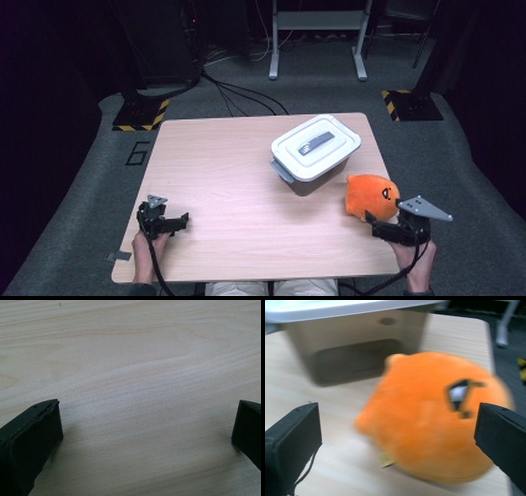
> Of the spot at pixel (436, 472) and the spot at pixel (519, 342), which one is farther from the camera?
the spot at pixel (519, 342)
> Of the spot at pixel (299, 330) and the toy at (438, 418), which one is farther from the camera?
the spot at pixel (299, 330)
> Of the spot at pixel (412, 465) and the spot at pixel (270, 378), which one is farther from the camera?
the spot at pixel (270, 378)
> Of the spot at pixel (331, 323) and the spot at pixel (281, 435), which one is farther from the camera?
the spot at pixel (331, 323)
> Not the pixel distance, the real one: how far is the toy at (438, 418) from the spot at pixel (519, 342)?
194.8 cm
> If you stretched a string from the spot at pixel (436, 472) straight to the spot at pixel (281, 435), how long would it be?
12.6 cm
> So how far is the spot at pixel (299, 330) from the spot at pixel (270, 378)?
14.8 cm
